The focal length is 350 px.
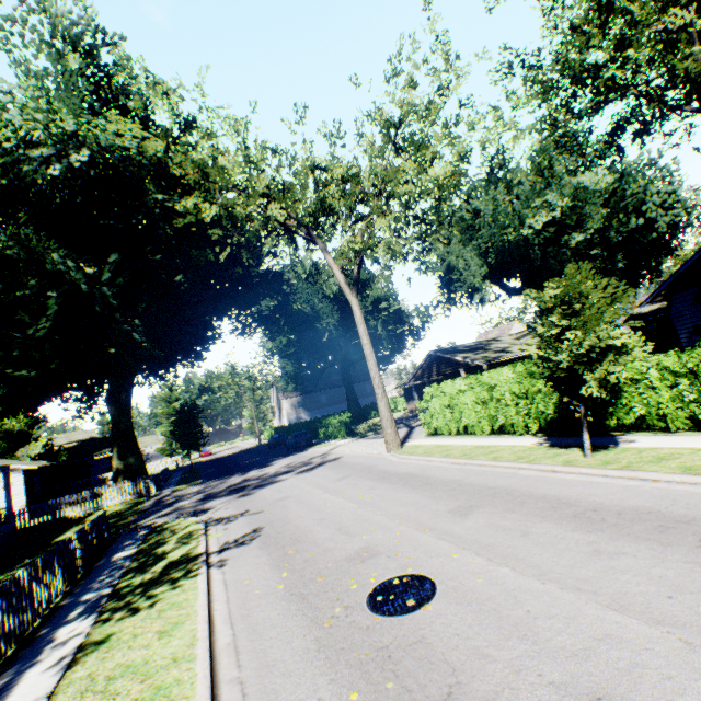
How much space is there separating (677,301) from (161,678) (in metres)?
25.4

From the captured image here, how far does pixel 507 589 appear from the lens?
16.3 ft

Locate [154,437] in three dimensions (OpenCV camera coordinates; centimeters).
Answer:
(-3898, 1736, 6988)

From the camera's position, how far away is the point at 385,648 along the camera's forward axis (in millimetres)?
4426

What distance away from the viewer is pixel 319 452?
2698 centimetres

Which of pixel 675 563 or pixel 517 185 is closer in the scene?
pixel 675 563

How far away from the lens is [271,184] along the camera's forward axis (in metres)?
22.5

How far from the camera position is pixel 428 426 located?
2061 centimetres

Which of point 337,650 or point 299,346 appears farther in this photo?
point 299,346

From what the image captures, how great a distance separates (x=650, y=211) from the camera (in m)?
31.5

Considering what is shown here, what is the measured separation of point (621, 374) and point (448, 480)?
5.61 meters

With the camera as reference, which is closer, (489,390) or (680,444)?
(680,444)

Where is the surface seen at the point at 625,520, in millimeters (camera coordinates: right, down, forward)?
(4743, 2933, 6035)

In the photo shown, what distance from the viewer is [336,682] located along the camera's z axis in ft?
13.4

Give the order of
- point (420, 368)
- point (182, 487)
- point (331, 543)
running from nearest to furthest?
point (331, 543), point (182, 487), point (420, 368)

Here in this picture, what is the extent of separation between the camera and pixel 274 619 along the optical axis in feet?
18.8

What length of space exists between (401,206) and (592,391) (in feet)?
43.2

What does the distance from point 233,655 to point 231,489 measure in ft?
53.4

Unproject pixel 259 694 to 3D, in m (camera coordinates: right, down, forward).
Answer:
(-1.10, 4.13, 4.20)

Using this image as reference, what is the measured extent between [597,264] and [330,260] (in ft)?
81.7

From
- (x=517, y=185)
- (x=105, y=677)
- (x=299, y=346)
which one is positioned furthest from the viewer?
(x=299, y=346)

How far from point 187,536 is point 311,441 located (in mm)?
21522

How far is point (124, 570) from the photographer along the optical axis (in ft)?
32.5
